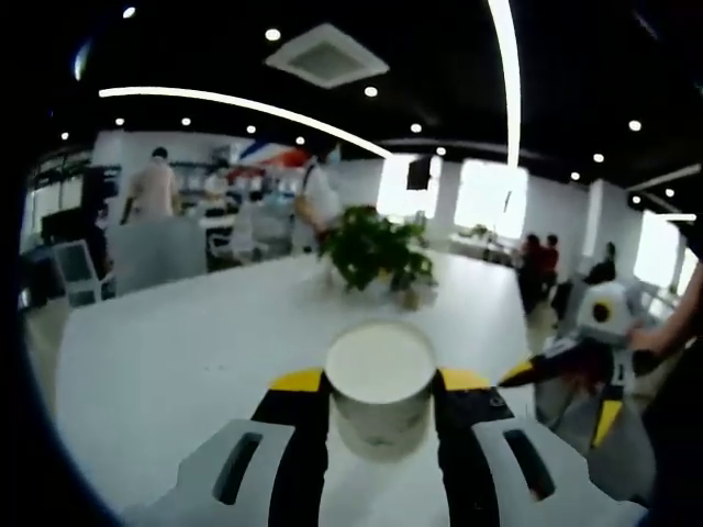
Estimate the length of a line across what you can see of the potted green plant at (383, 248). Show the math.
True size ≈ 32.9 cm
Edges: (322, 247), (420, 250)
Apparent size = √((420 - 322)² + (250 - 247)²) = 98 px
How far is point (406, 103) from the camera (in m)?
3.031
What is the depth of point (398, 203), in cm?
512.4
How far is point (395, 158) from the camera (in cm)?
506.0
